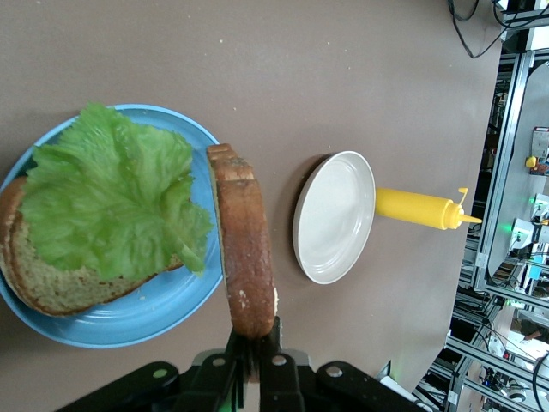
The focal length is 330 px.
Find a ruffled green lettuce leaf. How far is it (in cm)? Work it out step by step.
Position in the image: (111, 202)
Edge pixels: (103, 281), (133, 122)
Span in the image = √((133 − 103)² + (281 − 122)²) = 162 px
Real span ≈ 9.7 cm
Distance = focal length × real span ÷ span in the image = 330 × 9.7 ÷ 162 = 19.8 cm
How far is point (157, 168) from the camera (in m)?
0.197
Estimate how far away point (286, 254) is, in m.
0.462
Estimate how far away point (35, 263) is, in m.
0.213
